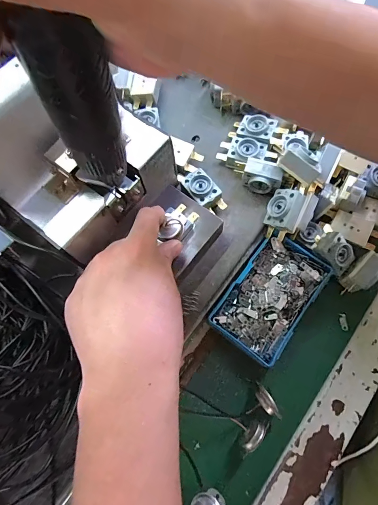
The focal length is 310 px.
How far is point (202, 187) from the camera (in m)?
0.307
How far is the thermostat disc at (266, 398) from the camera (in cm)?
28.1
